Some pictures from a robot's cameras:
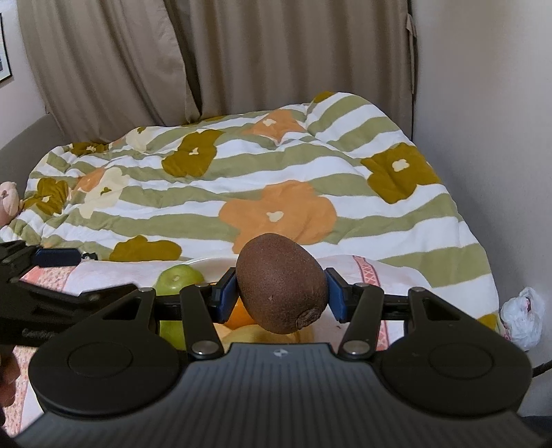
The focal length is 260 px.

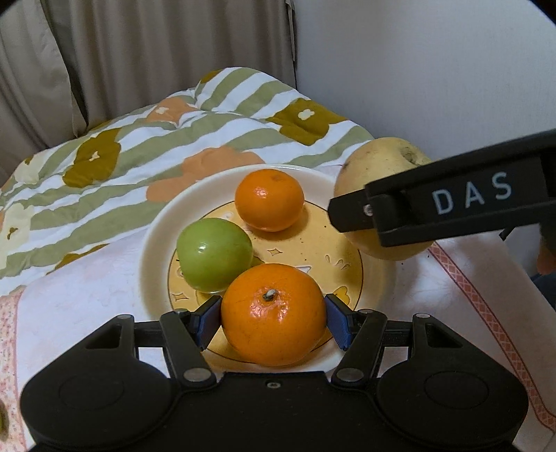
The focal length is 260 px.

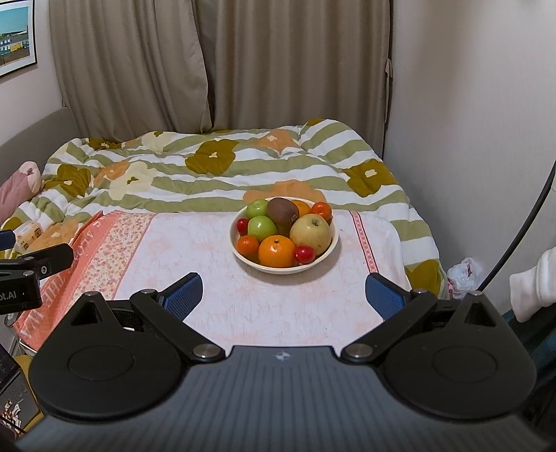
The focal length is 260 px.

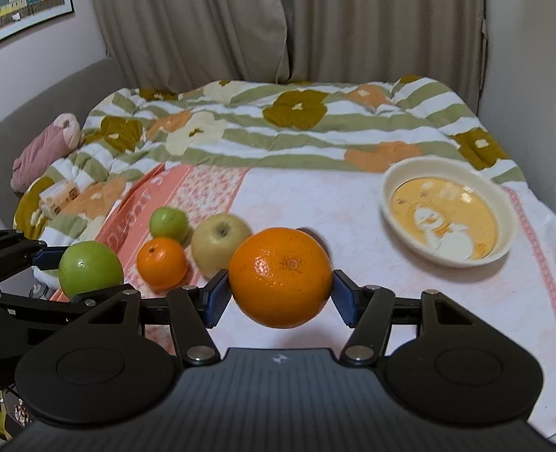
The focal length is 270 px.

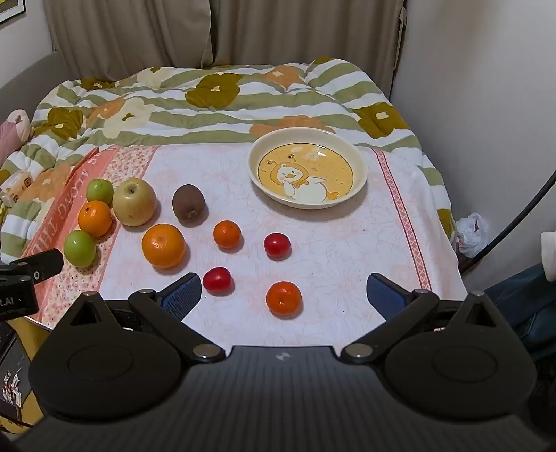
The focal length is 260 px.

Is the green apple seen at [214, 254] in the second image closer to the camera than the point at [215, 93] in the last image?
yes
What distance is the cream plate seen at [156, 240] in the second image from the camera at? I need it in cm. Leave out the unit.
20.5
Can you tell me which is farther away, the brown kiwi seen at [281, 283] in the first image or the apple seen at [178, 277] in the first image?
apple
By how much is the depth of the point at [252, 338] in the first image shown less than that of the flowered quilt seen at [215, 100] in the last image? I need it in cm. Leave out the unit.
78.7
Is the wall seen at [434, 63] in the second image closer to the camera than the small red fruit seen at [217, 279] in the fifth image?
no
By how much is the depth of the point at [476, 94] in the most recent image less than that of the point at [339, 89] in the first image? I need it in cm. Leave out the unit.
45.4
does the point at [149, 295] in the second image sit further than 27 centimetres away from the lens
no
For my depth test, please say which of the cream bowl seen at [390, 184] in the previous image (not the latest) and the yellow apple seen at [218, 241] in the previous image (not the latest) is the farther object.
cream bowl
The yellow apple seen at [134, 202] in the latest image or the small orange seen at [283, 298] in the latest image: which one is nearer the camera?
small orange
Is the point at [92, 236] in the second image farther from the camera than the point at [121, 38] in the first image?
no
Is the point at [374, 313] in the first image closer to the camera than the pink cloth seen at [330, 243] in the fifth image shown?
yes
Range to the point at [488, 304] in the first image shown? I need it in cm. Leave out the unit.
32.2
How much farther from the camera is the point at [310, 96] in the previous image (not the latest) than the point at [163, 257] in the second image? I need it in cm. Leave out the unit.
74.5
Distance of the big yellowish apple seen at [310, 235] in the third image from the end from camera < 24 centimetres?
no
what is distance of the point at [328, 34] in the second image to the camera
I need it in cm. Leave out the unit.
77.9
